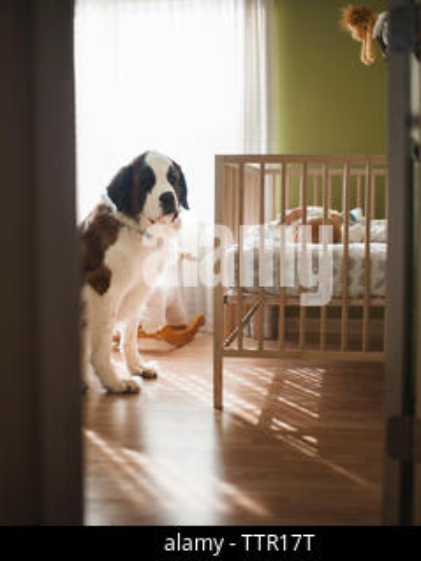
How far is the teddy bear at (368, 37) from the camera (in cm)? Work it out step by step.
Edges: (364, 5), (364, 65)
Real size ≈ 30.5 cm
Size in pixels = 65 - 5 = 60 px
Focal length ≈ 660 px
Distance = focal length · real size / size in pixels = 660 · 30.5 / 60 = 335.5 cm
